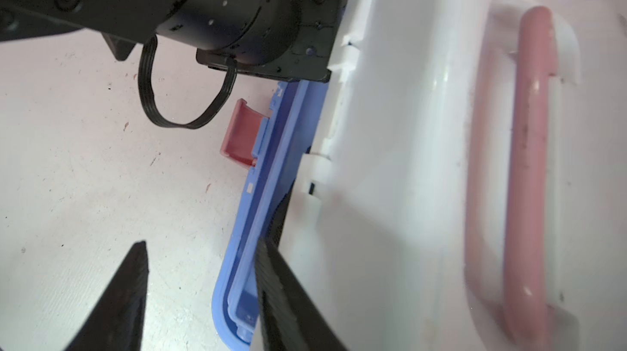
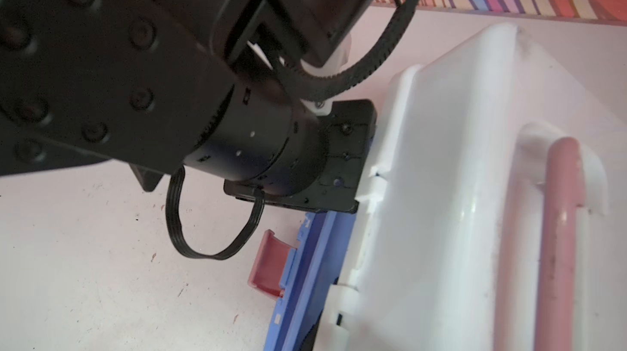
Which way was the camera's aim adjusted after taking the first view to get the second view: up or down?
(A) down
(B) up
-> B
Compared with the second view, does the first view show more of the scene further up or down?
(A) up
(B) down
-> B
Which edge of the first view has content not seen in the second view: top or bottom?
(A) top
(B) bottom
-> B
